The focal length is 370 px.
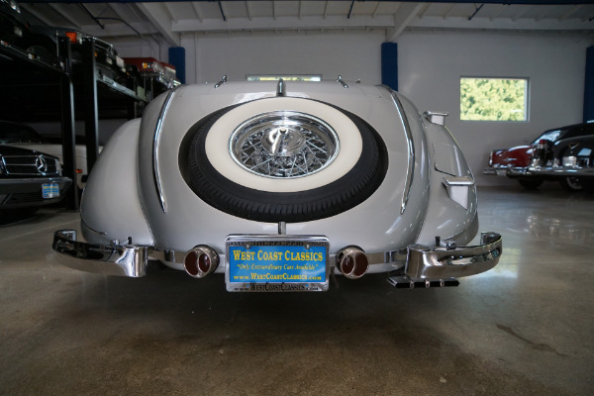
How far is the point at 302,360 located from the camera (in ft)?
4.02

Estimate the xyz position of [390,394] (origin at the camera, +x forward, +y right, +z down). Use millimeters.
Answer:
(1054, 267, 560)

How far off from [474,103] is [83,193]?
37.0 feet

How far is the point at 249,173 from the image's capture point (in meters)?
1.36

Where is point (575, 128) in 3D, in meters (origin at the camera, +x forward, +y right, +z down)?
(6.64, 5.01, -1.25)

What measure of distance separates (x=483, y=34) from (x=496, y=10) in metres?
0.80

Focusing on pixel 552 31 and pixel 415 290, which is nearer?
pixel 415 290

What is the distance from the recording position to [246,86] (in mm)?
1834

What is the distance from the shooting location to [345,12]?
31.8 feet

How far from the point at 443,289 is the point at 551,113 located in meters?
11.5

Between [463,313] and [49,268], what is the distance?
92.3 inches

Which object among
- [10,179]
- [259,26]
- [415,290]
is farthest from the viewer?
[259,26]

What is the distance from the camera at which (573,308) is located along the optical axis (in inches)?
65.1

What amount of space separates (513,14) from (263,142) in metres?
11.3

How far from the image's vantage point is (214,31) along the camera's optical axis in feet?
33.0

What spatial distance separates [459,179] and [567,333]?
704 mm

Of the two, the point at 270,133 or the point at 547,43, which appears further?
the point at 547,43

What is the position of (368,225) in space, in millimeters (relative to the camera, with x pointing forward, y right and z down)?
(1342, 260, 99)

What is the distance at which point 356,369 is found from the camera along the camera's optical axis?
3.86ft

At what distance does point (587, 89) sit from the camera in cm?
1065

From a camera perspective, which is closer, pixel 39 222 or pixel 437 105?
pixel 39 222

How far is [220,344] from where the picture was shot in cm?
133

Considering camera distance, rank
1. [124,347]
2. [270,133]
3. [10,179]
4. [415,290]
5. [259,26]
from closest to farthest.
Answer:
[124,347] → [270,133] → [415,290] → [10,179] → [259,26]
